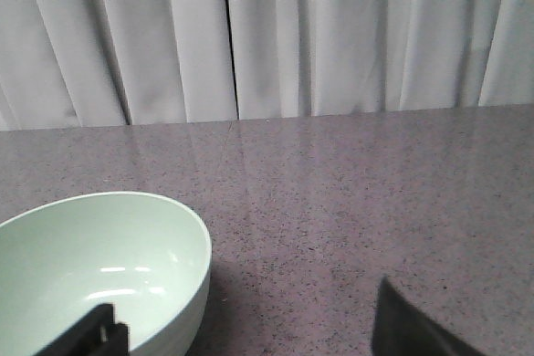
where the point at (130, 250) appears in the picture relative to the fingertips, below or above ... above
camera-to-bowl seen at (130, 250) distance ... 41 centimetres
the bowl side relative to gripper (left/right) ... left
